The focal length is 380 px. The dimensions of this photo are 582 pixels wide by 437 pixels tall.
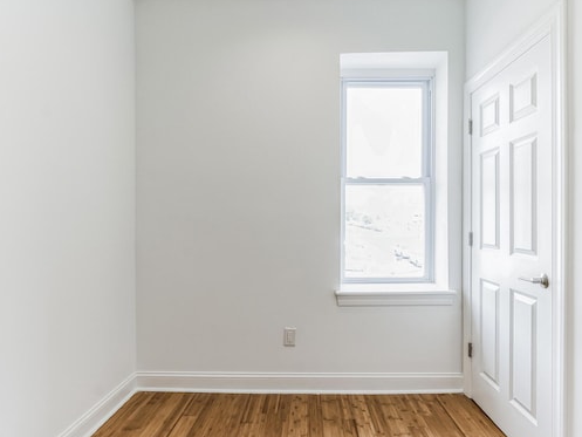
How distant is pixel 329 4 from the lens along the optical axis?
2601mm

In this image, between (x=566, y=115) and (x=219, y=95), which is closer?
(x=566, y=115)

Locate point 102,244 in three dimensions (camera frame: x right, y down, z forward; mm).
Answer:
(-1085, 151, 2248)

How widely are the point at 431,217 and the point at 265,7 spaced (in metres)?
1.87

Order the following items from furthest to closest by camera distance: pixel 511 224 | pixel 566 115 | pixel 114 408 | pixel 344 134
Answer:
pixel 344 134, pixel 114 408, pixel 511 224, pixel 566 115

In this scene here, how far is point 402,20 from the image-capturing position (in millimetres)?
2583

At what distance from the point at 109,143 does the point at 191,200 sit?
23.6 inches

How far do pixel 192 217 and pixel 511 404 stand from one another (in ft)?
7.16

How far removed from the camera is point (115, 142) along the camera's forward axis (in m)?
2.42

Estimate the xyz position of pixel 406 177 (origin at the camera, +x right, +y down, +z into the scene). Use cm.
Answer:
(87, -30, 283)

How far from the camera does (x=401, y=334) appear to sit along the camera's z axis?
2547 millimetres

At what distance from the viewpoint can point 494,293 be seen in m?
2.14

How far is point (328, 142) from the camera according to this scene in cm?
258

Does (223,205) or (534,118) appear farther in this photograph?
(223,205)

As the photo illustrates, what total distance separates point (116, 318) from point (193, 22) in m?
2.00

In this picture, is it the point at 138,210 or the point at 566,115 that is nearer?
the point at 566,115

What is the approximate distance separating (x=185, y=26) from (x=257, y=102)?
71 centimetres

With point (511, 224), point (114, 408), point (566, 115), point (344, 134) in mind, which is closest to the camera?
point (566, 115)

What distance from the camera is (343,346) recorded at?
8.39 ft

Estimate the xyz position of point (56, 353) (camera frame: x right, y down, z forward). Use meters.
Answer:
(-1.10, 0.64, 1.83)

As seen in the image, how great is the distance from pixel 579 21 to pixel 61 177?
2.34m

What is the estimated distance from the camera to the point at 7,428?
1.56 meters

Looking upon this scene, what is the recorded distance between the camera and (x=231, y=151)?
262 cm
